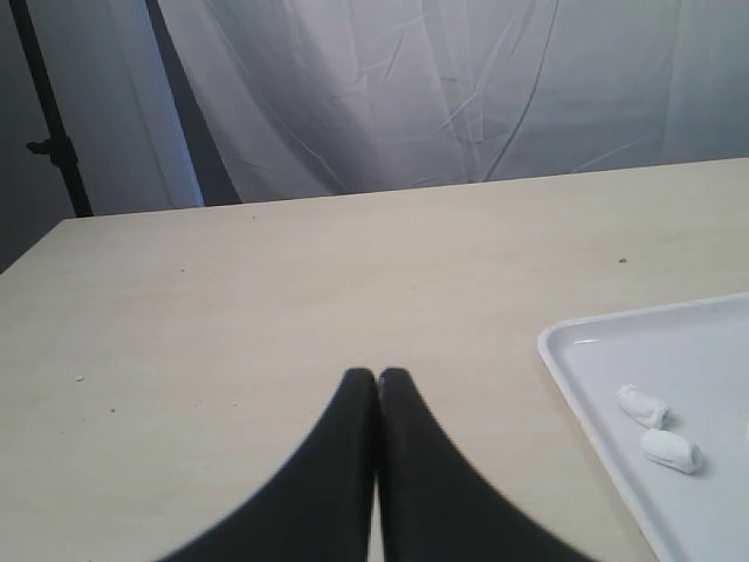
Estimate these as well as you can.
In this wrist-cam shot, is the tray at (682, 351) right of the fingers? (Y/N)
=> Y
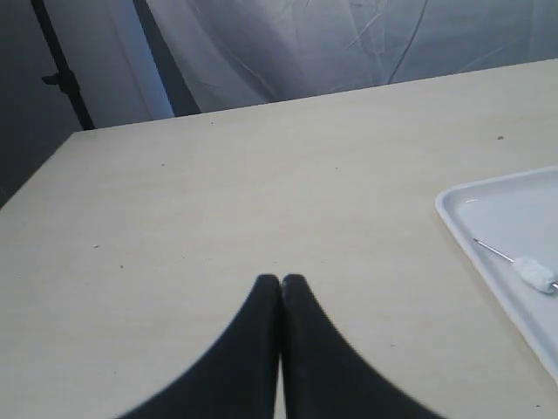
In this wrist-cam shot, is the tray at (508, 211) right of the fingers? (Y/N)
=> Y
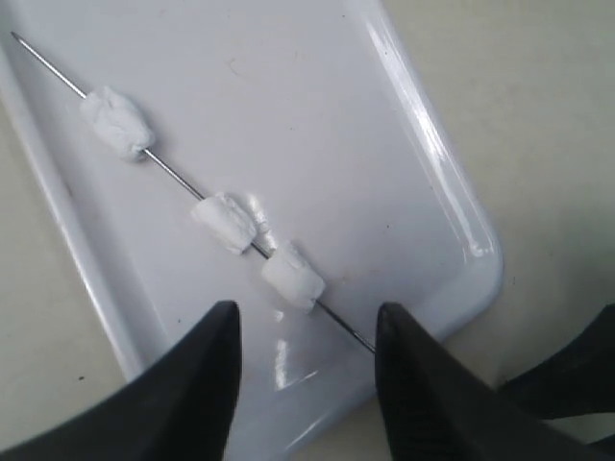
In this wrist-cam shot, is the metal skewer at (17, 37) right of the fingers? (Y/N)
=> N
